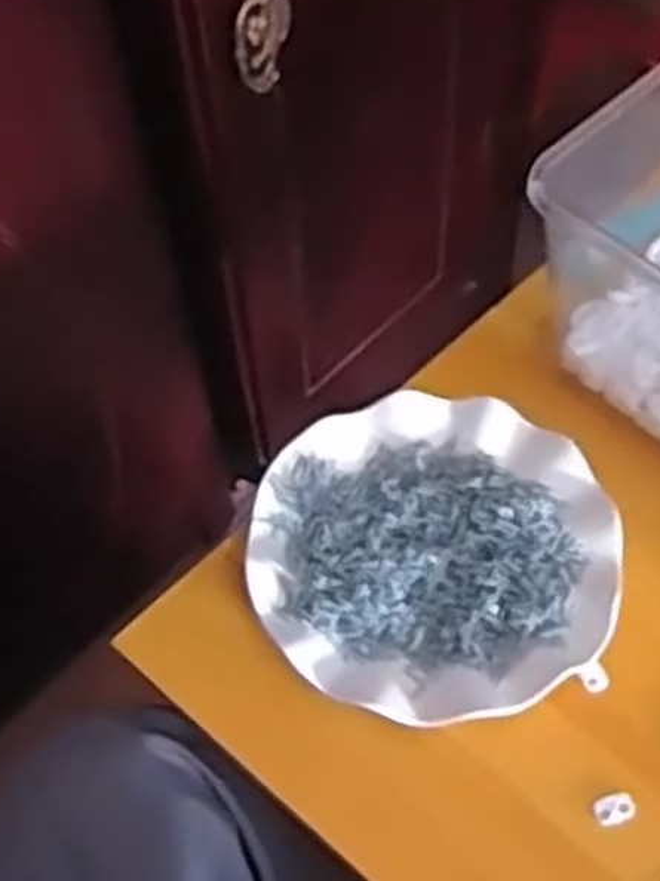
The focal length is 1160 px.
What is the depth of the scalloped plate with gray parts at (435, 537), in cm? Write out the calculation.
Endpoints: (243, 558), (622, 558)
True size: about 19.3 cm
Apparent size = 622 - 243 = 379 px
Depth = focal length * true size / apparent size = 1160 * 19.3 / 379 = 59.1 cm
